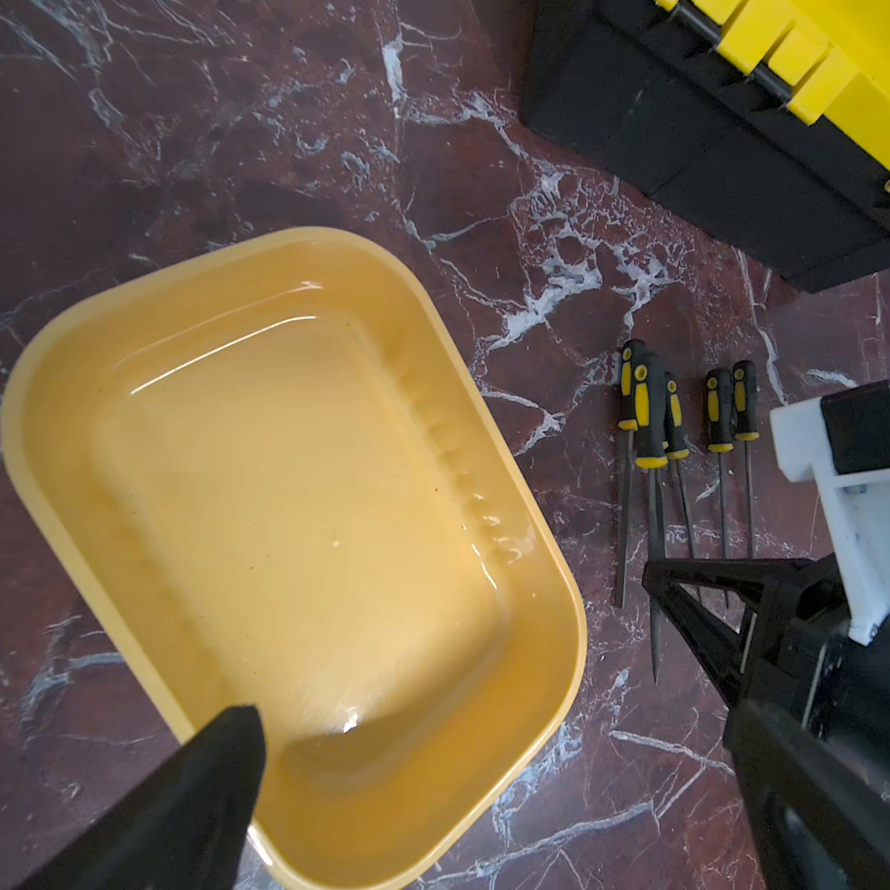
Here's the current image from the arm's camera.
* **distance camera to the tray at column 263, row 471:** 10 inches
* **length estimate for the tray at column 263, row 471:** 10 inches
